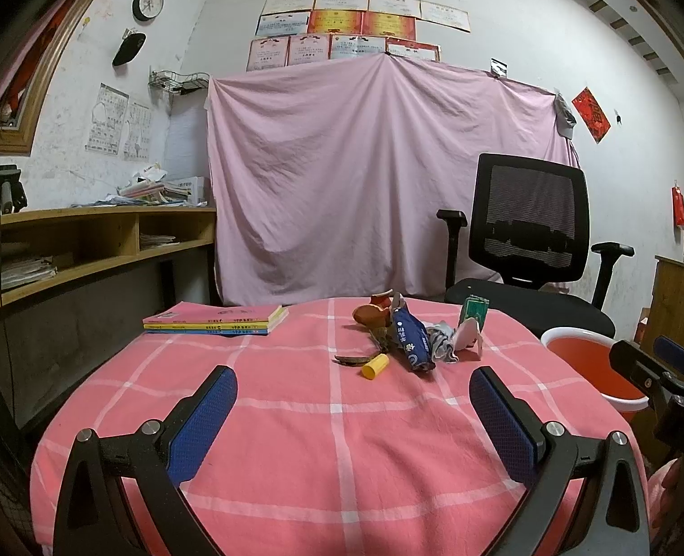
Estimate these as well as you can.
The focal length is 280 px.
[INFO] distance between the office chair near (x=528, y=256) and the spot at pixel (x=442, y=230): 16 inches
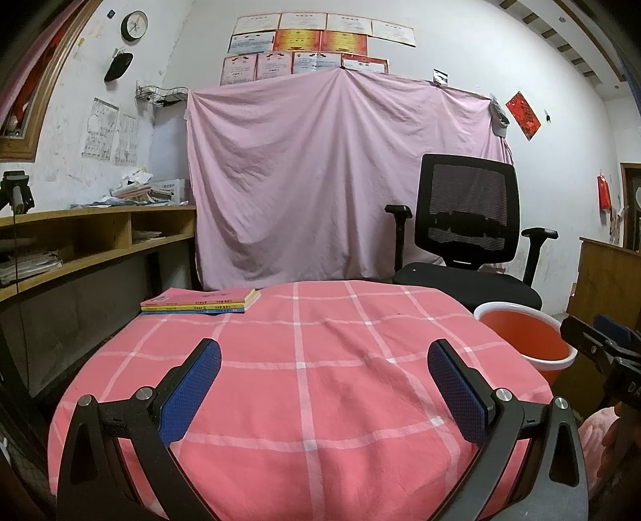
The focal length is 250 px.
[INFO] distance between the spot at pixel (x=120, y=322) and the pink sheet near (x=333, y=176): 51 inches
